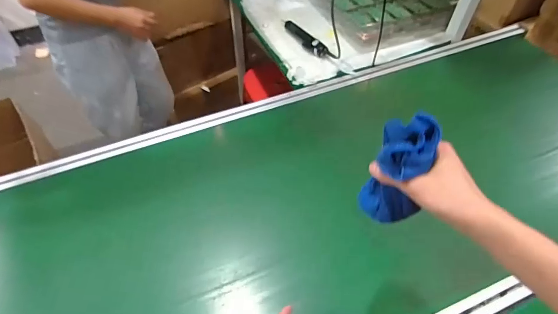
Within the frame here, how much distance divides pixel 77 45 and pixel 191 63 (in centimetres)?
68.6

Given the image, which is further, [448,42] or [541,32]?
[541,32]

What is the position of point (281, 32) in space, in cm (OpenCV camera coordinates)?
(0.8, -41.2, 113.8)

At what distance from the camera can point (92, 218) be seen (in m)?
0.79

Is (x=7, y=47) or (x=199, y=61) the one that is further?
(x=7, y=47)

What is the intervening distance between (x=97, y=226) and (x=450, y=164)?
74.7 centimetres

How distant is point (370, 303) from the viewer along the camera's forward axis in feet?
2.09

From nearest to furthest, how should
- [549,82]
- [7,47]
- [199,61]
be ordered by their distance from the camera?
1. [549,82]
2. [199,61]
3. [7,47]

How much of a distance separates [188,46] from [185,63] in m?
0.08

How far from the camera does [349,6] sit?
1.15 metres

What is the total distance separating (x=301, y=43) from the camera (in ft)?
3.58

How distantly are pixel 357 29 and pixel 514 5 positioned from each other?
742mm

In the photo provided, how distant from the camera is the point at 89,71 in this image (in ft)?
3.52

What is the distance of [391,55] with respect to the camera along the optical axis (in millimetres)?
1082

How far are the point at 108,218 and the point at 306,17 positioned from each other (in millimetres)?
877

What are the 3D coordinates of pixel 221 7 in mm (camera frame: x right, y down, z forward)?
(-259, -669, 1529)

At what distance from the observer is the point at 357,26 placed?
1.11 metres

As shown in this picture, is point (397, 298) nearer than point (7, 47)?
Yes

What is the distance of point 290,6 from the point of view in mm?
1232

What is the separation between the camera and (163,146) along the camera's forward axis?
0.87 metres

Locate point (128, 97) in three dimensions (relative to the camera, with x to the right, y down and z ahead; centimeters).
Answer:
(-53.9, -21.3, 121.0)

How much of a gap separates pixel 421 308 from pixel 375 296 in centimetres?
7.9

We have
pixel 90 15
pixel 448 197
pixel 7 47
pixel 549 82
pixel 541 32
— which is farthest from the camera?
pixel 7 47
